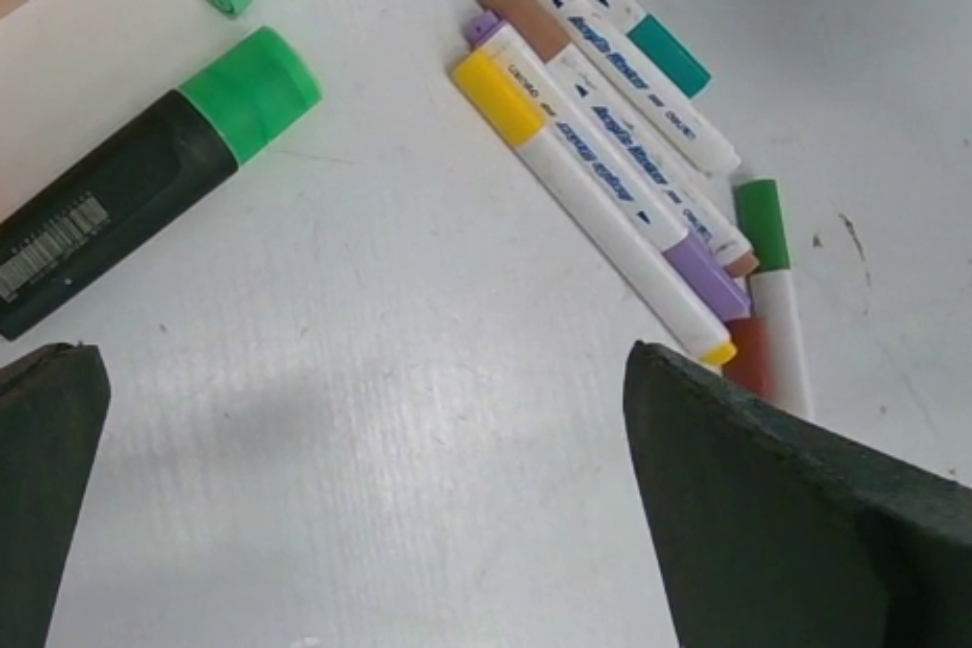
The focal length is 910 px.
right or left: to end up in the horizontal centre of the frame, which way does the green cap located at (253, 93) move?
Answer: right
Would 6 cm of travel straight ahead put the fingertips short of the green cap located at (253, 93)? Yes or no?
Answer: yes
